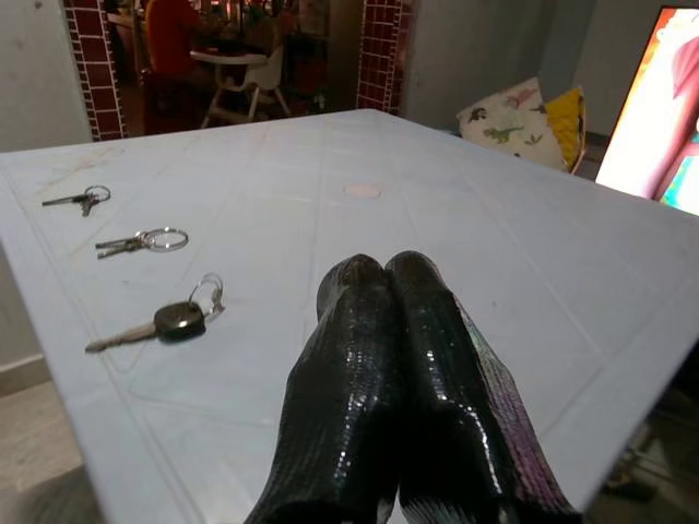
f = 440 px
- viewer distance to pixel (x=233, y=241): 44.7 cm
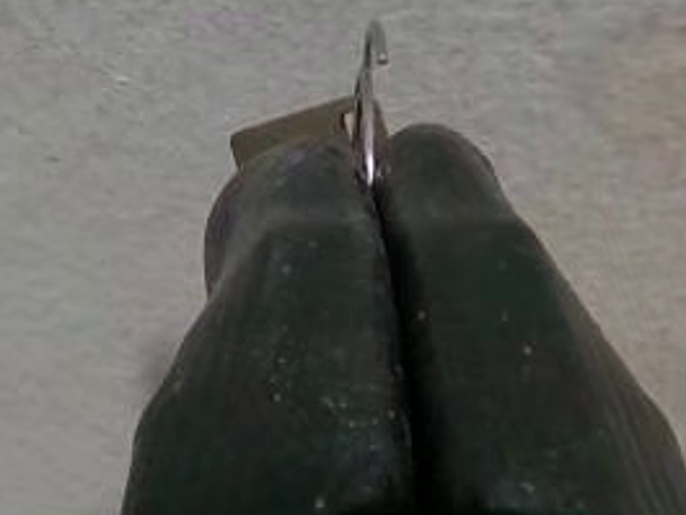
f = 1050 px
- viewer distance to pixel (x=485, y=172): 11.4 cm
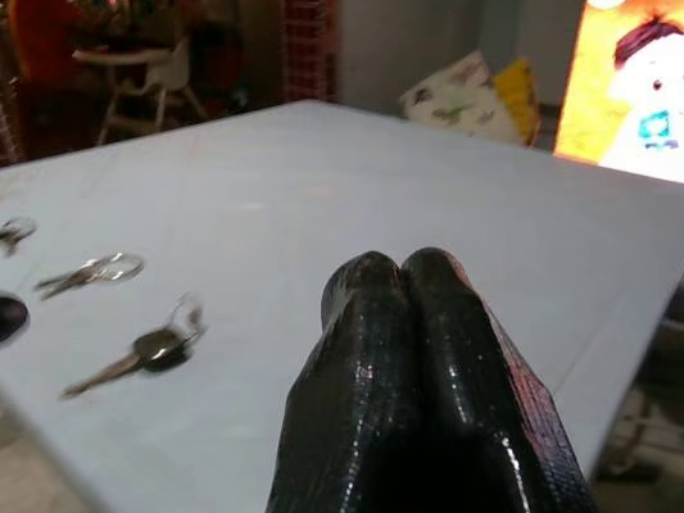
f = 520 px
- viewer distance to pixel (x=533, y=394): 6.3 cm
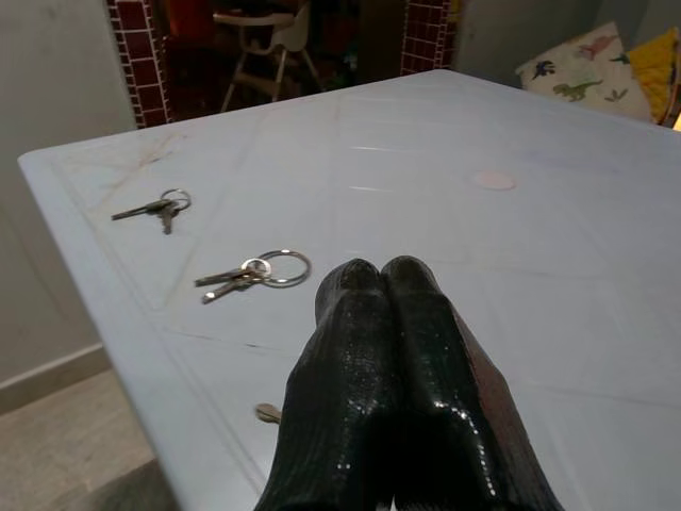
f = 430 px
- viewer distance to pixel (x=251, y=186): 43.9 cm
